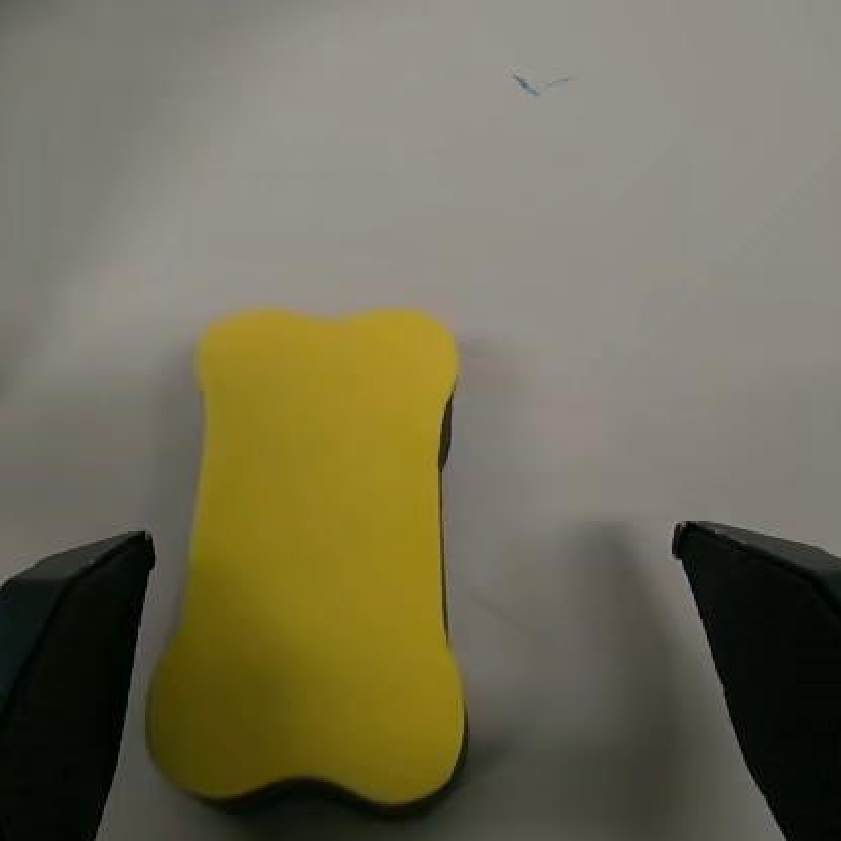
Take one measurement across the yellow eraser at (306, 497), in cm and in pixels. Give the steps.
True size ≈ 6.1 cm
Opposite edges: (306, 314), (306, 785)
Size in pixels = 785 - 314 = 471 px
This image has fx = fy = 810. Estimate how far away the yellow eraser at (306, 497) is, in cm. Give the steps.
Distance = focal length * true size / size in pixels = 810 * 6.1 / 471 = 10.5 cm
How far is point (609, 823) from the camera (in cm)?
9.9
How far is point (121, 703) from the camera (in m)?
0.083
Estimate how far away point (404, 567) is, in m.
0.098
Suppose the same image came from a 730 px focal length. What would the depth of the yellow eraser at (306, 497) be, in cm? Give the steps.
Distance = focal length * true size / size in pixels = 730 * 6.1 / 471 = 9.5 cm
